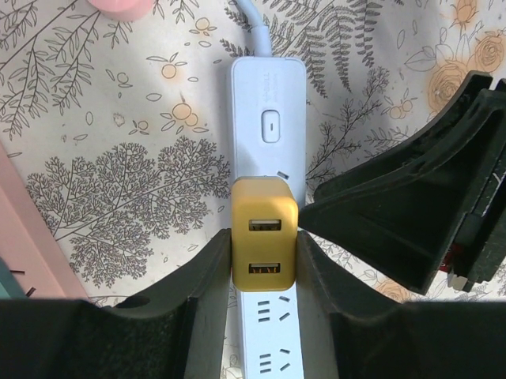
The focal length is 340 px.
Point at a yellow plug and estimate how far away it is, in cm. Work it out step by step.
Position in the image: (266, 230)
Endpoints: (264, 177), (264, 290)
Apparent size = 290 - 177 = 113 px
Real size: about 4.7 cm
Distance from the camera = focal length * real size / apparent size = 340 * 4.7 / 113 = 14.1 cm
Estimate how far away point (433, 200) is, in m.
0.160
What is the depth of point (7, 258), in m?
0.176
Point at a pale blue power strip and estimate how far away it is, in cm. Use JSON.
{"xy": [268, 118], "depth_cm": 19.2}
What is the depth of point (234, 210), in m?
0.128
